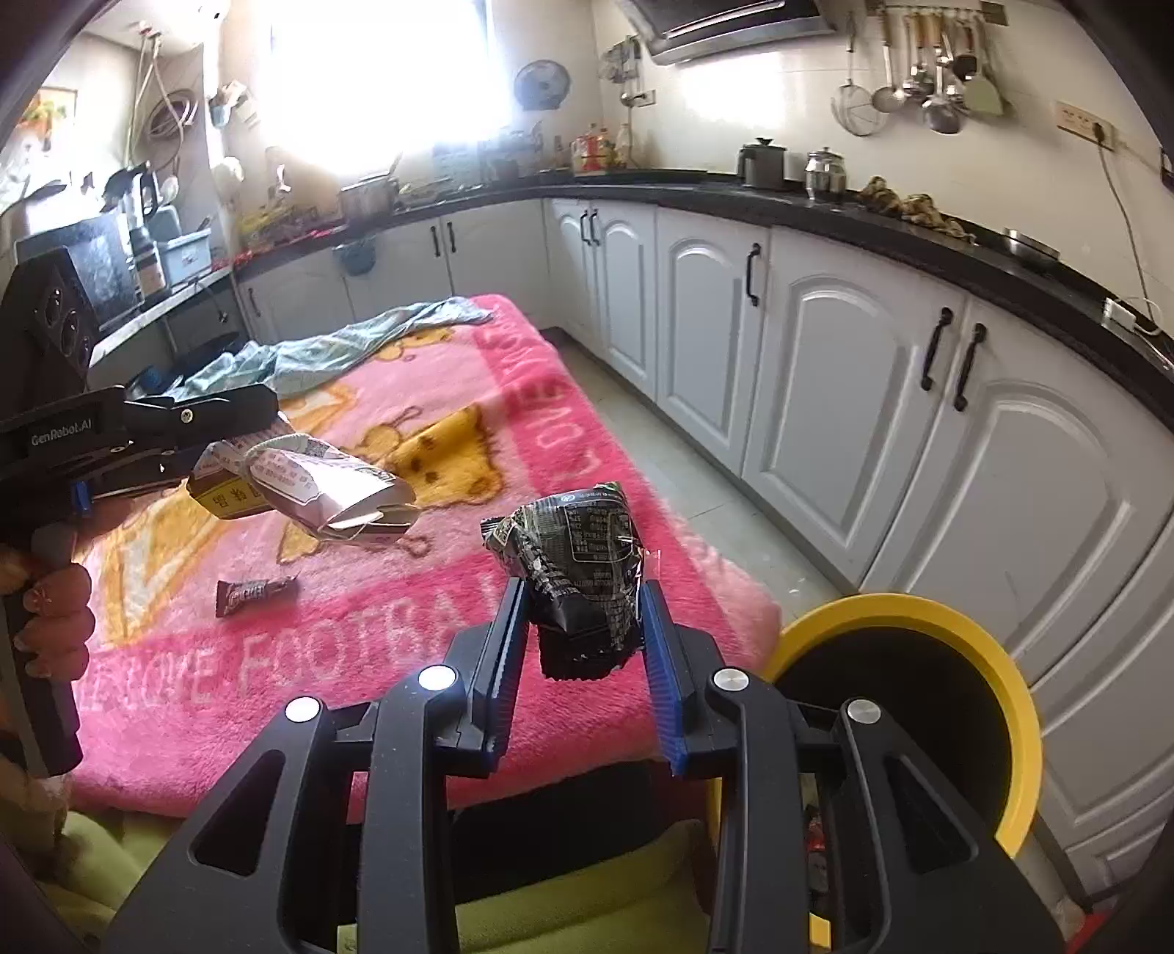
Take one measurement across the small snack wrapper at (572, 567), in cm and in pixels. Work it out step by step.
True span ≈ 5.6 cm
Edge pixels: (545, 497), (613, 669)
Span in the image = √((613 − 545)² + (669 − 497)²) = 185 px
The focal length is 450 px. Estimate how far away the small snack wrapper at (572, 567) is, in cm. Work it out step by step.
Depth = focal length × true span / span in the image = 450 × 5.6 / 185 = 13.6 cm
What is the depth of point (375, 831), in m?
0.043
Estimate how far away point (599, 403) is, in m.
1.547
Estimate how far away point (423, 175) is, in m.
1.693
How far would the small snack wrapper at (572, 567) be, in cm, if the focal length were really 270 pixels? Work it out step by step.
Depth = focal length × true span / span in the image = 270 × 5.6 / 185 = 8.2 cm
